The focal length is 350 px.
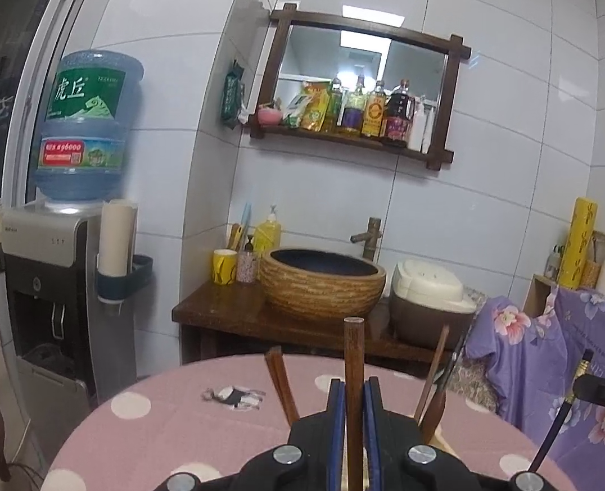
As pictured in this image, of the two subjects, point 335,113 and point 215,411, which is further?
point 335,113

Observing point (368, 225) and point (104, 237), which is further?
point (368, 225)

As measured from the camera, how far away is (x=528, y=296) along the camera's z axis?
4.096ft

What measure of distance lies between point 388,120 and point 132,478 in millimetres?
1176

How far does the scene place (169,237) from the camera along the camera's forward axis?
930 millimetres

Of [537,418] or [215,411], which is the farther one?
[537,418]

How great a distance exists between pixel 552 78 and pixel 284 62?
114.3 cm

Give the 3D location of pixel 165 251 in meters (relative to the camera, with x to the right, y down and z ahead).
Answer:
(-0.396, 0.006, 0.938)

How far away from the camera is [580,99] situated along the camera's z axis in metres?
1.09

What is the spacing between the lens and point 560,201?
46.30 inches

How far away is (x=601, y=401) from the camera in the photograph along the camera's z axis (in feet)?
0.45

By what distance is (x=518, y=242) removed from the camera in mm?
1227

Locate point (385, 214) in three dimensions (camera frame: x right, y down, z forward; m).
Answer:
(0.309, -0.119, 1.266)

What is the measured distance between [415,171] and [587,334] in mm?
854

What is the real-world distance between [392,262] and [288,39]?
3.229 ft

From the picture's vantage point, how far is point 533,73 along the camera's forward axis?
1102 millimetres

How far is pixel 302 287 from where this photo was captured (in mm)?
889
